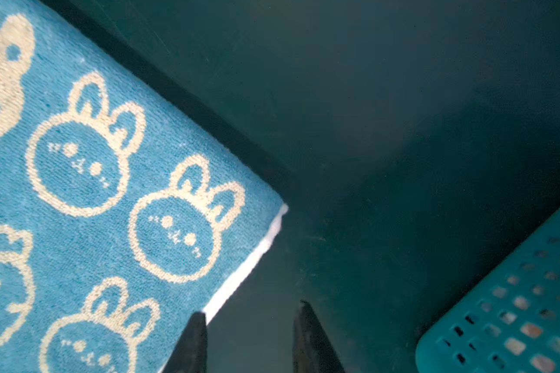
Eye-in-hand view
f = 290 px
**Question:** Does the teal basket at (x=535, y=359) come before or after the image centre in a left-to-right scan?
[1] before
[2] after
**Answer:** [2] after

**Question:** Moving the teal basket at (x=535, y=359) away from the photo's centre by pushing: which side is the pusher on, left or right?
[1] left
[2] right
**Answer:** [1] left

